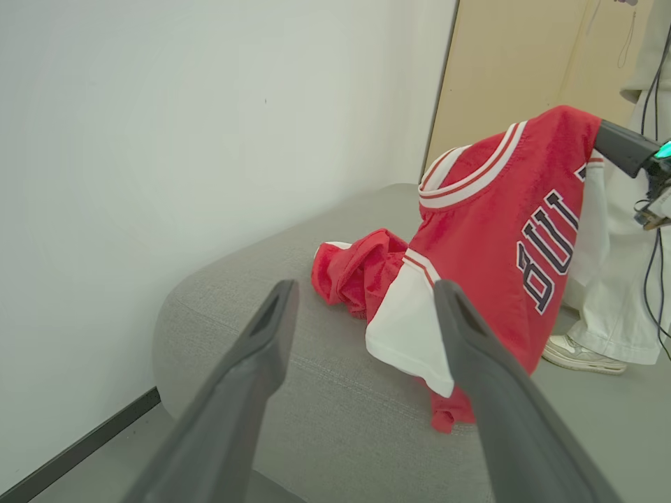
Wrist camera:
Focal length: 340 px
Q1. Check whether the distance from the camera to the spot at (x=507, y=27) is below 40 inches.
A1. Nope

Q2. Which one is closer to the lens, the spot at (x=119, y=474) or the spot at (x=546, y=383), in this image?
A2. The spot at (x=119, y=474)

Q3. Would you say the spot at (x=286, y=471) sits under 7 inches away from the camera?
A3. Nope

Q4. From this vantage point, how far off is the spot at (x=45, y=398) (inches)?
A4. 21.1 inches

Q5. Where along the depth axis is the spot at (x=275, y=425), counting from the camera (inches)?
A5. 17.6 inches

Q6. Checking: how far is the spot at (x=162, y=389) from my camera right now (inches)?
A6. 21.8 inches

